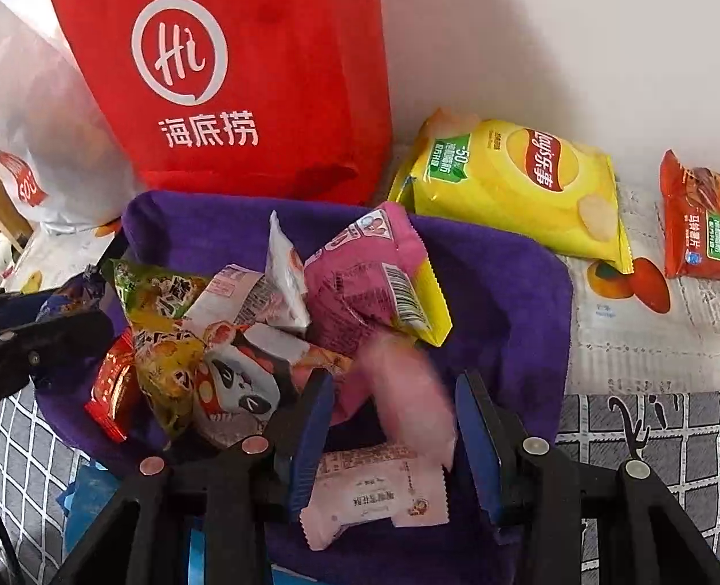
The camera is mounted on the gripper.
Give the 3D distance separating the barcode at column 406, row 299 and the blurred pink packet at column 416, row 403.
1.9 in
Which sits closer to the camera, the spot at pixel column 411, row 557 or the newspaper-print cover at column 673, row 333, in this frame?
The spot at pixel column 411, row 557
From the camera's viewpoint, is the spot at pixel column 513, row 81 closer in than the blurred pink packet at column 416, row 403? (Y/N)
N
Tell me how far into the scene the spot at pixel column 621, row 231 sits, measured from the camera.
8.3 in
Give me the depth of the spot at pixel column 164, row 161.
10.0 in
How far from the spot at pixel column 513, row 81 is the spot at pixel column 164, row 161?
12.2 in
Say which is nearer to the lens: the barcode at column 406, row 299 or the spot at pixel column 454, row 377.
The barcode at column 406, row 299
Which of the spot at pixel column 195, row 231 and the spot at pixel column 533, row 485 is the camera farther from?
The spot at pixel column 195, row 231
